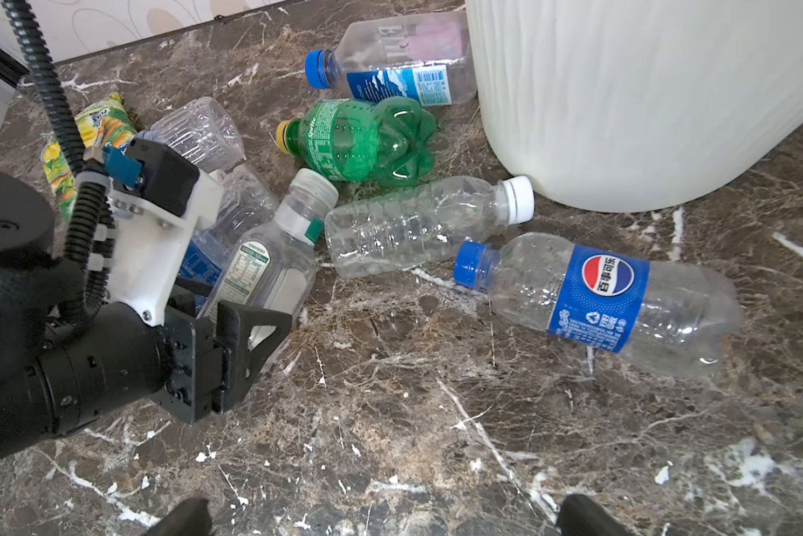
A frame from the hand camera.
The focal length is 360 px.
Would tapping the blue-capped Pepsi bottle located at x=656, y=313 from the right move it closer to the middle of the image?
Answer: yes
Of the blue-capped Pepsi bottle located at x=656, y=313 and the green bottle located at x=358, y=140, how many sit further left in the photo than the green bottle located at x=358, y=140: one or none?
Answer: none
